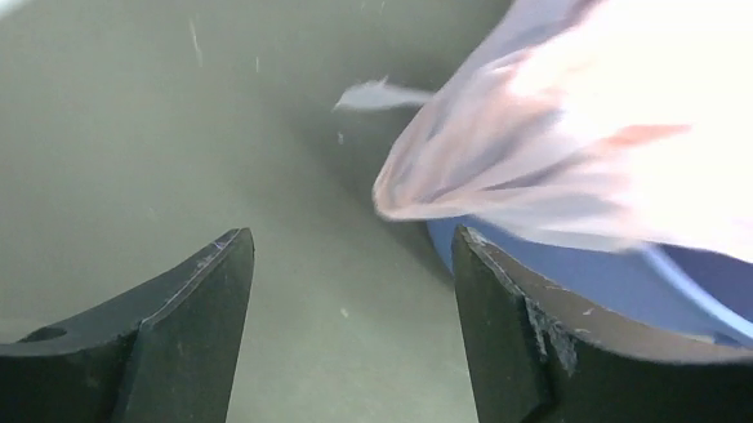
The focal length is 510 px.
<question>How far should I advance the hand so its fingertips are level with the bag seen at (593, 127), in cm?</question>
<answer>Looking down the gripper's axis, the fingertips are behind the bag seen at (593, 127) by 6.4 centimetres.</answer>
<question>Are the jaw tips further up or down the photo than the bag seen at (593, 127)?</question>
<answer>The jaw tips are further down in the photo.</answer>
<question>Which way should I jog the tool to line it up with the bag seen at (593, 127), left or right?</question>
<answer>With respect to the fingers, the bag seen at (593, 127) is located on the right.</answer>
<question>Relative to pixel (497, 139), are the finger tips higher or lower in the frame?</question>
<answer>The finger tips are lower in the frame.</answer>
